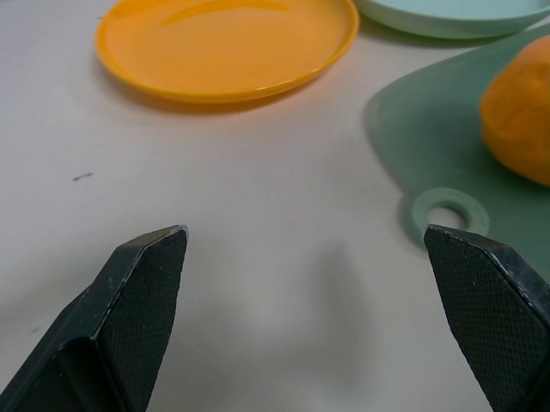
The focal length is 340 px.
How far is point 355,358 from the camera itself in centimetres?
12.6

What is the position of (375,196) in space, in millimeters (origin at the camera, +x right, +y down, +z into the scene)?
(52, -6, 174)

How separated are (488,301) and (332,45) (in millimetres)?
230

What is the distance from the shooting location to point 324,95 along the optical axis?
228 mm

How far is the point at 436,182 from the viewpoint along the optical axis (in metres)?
0.174

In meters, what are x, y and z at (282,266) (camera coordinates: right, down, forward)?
(0.003, 0.026, 0.151)

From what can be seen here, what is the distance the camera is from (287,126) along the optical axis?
0.212m

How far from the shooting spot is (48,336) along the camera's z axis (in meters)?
0.058

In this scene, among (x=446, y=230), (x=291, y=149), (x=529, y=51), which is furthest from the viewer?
(x=291, y=149)

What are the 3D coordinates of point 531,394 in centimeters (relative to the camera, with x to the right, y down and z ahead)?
(4.7, 3.5, 6.2)

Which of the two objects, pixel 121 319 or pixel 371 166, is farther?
pixel 371 166

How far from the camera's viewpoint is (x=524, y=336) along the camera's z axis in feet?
0.201

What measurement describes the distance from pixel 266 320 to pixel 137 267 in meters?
0.077

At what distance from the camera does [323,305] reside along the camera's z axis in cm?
13.9

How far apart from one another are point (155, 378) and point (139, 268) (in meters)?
0.025

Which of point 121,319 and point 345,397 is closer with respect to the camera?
point 121,319

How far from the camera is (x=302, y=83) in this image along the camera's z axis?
9.36 inches

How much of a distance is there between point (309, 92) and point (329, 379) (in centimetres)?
18.0

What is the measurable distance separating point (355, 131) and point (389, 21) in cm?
11.3

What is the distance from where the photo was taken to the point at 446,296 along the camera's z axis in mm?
90

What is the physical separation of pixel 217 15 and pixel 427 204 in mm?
248

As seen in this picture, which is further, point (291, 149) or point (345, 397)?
point (291, 149)

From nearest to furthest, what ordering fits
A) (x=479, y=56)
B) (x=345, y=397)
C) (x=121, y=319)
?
1. (x=121, y=319)
2. (x=345, y=397)
3. (x=479, y=56)
